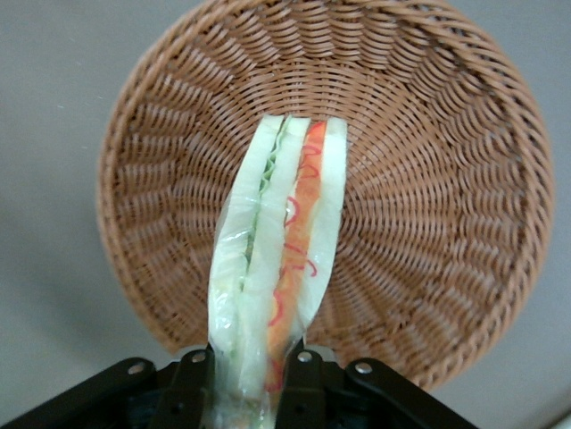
Between the plastic-wrapped triangular sandwich at pixel (277, 259) and the spot at pixel (517, 85), what's the distance? [centimetres]
Answer:
16.2
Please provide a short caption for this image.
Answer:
Wrapped sandwich above a wicker basket
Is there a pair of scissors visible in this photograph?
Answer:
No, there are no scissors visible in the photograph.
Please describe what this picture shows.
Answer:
A black gripper is positioned at a plastic-wrapped sandwich with white bread and green and orange layers, above a round brown wicker basket on a grey surface.
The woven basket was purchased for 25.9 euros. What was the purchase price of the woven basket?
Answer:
25.9 euros
